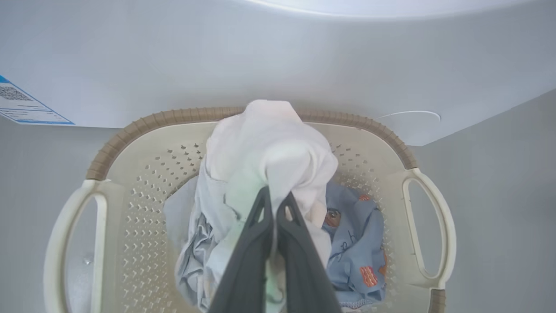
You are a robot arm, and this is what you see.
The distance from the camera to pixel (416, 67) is 140 millimeters.
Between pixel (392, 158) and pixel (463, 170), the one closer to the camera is pixel (392, 158).
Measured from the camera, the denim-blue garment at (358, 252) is 201 millimeters away.
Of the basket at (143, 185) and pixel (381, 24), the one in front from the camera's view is pixel (381, 24).
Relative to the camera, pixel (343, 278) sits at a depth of 200 millimeters.
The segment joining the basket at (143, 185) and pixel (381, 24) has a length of 208 millimeters.
